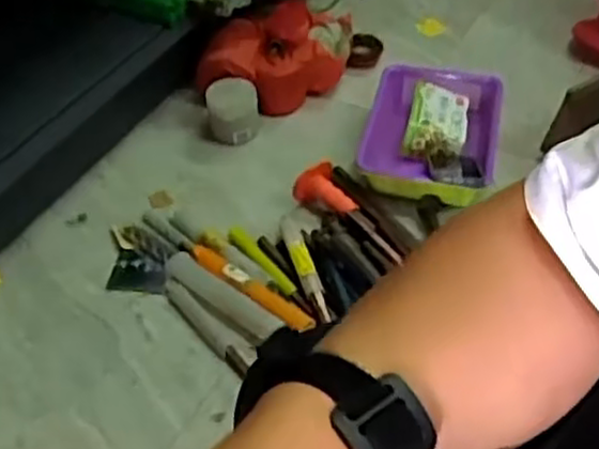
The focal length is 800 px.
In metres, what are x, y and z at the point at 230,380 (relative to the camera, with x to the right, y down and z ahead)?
(-0.090, 0.201, 1.053)

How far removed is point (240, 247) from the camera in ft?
4.00

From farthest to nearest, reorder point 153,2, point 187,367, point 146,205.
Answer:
point 153,2
point 146,205
point 187,367

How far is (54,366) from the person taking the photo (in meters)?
1.07

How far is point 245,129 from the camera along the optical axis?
146.7cm

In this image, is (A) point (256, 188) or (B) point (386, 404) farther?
(A) point (256, 188)

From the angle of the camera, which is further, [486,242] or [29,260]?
[29,260]

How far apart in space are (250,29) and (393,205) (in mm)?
498

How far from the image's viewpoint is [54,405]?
104.6 cm

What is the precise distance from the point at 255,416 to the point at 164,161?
1.14 metres

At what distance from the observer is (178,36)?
1.44 m

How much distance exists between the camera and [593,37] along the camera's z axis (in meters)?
1.52

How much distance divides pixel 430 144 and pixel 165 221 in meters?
0.46

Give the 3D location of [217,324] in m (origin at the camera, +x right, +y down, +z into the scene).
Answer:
(-0.114, 0.138, 1.117)

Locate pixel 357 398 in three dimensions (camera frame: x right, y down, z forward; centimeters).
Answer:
(2.3, 6.8, 31.8)

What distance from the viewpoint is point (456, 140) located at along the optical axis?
1.34 meters

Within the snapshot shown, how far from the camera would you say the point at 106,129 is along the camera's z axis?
142.4cm

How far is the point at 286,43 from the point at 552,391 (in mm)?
1272

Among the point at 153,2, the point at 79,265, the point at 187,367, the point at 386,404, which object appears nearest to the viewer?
the point at 386,404

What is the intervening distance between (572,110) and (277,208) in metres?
0.50

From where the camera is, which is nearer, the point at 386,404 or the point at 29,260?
the point at 386,404

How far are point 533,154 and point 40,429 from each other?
87.6 cm

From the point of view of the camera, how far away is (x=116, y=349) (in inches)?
43.24
